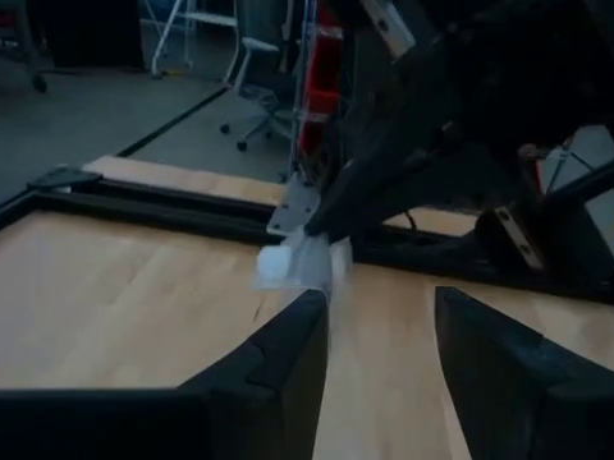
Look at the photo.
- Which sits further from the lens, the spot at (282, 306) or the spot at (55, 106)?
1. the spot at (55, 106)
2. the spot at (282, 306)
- 1
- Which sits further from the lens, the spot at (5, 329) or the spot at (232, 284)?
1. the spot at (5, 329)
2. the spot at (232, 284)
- 2
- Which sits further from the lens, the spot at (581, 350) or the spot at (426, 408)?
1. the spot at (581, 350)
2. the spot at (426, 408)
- 1
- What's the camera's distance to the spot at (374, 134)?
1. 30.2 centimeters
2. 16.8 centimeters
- 2
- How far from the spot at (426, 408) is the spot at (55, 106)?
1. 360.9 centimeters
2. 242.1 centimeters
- 1
